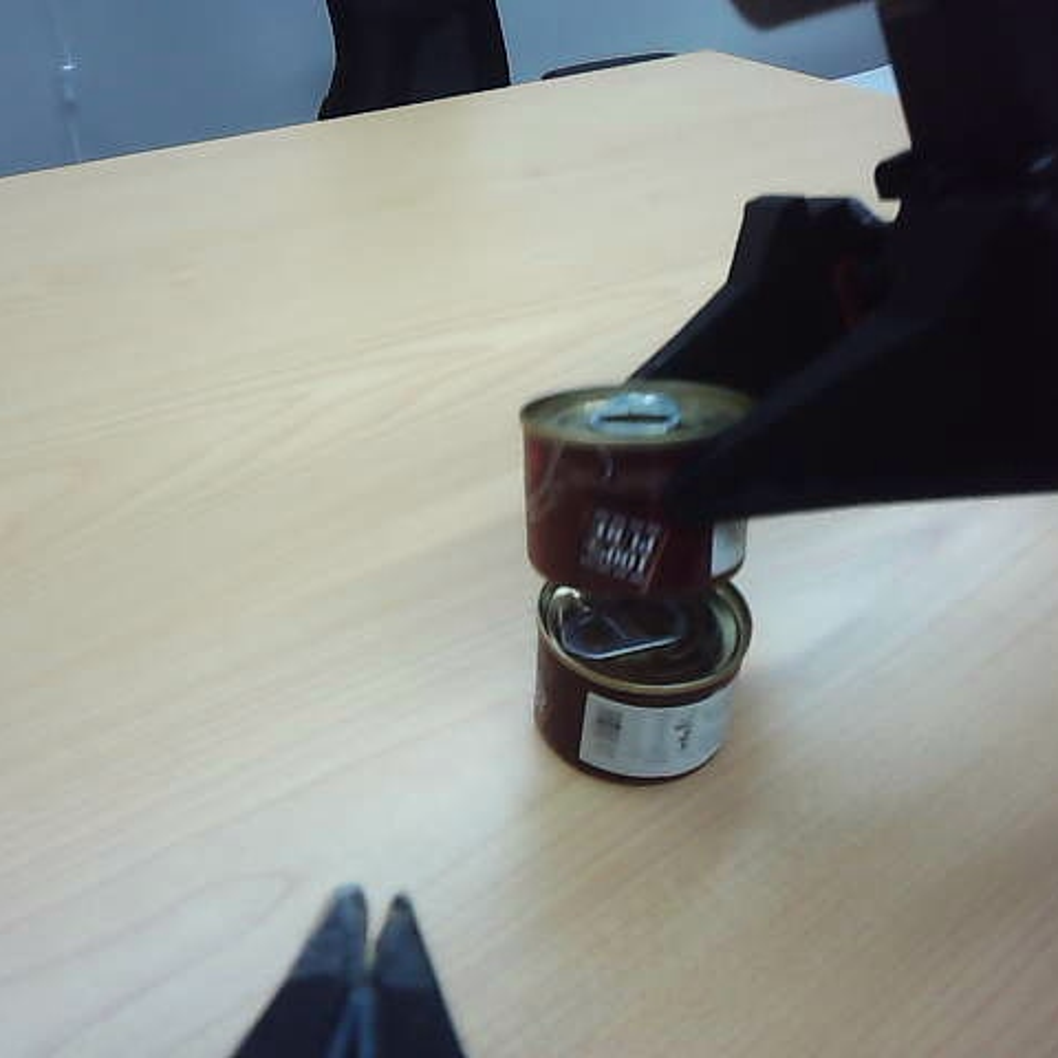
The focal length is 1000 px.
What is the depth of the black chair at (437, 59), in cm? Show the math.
Physical span ≈ 29.3 cm
Edges: (336, 59), (505, 59)
Apparent span = 505 - 336 = 169 px
Distance = focal length × physical span / apparent span = 1000 × 29.3 / 169 = 173.4 cm
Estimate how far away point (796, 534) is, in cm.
34.9
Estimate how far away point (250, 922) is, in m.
0.233
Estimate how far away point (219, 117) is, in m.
1.912
